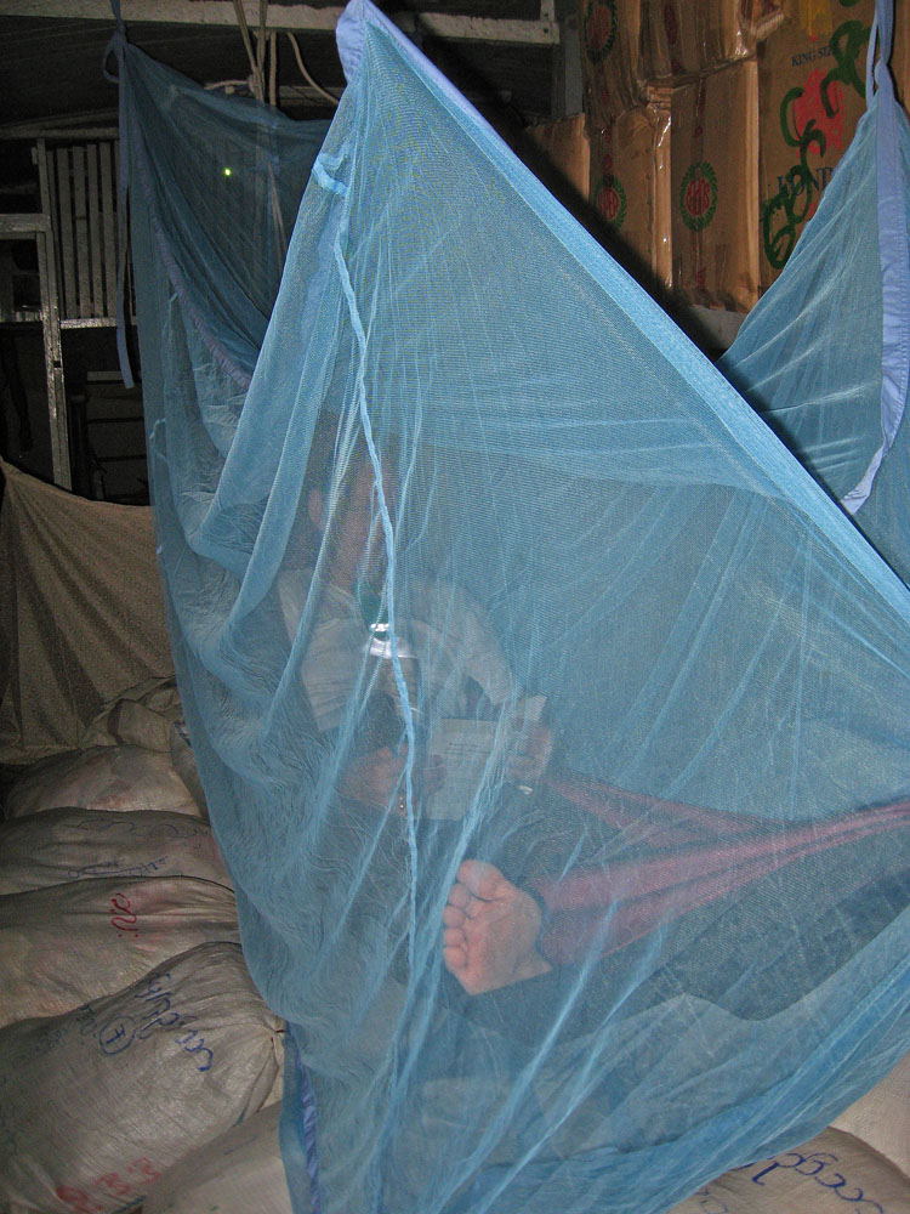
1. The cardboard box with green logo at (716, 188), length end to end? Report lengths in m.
Roughly 0.57 m
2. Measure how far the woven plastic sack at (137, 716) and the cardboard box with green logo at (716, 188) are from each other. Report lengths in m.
Roughly 2.17 m
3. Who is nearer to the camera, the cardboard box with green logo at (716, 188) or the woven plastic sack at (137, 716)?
The cardboard box with green logo
